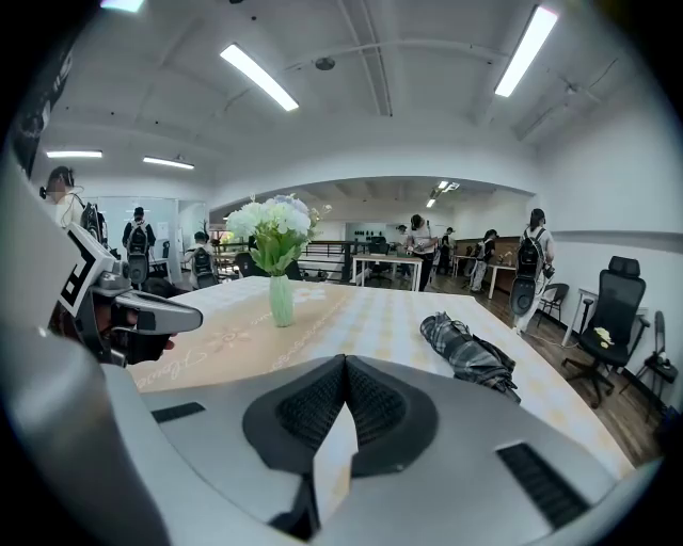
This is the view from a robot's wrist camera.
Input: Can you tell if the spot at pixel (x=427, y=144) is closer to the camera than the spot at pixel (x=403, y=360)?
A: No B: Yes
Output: A
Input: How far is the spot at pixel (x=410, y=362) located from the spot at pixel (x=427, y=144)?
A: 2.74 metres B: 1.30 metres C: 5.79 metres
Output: A
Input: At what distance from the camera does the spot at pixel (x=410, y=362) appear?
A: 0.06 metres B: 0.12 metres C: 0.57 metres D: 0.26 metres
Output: D
